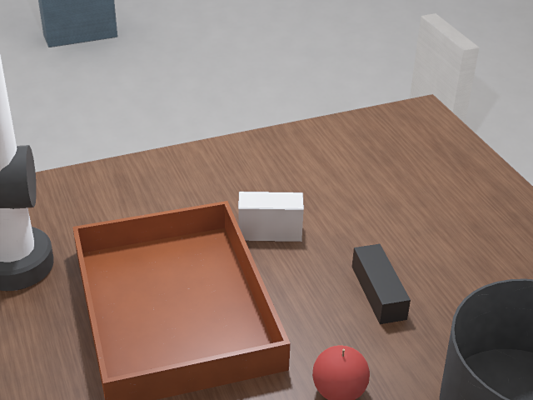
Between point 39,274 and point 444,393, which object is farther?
point 39,274

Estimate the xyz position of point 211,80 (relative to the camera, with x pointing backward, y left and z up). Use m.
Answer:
(-3.401, 0.223, 0.481)

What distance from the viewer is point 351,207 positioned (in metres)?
1.271

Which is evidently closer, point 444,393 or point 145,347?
point 444,393

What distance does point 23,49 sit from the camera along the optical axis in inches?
141.01

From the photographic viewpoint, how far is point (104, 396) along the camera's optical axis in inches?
38.09

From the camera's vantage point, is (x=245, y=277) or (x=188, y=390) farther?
(x=245, y=277)

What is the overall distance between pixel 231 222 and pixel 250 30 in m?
2.715

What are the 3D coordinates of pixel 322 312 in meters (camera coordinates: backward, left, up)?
(-1.093, -0.073, -0.145)

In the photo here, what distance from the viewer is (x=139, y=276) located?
1136 millimetres

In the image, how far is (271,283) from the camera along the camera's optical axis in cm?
113.4

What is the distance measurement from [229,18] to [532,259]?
9.447 ft

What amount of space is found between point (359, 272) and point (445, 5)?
3.152m

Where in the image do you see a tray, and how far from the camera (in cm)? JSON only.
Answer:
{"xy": [176, 303], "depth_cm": 109.5}

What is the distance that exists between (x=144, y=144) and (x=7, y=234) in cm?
195.7

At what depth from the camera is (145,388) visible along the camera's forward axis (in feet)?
3.140

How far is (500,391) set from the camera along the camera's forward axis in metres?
0.988

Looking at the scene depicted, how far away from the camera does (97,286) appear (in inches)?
44.05
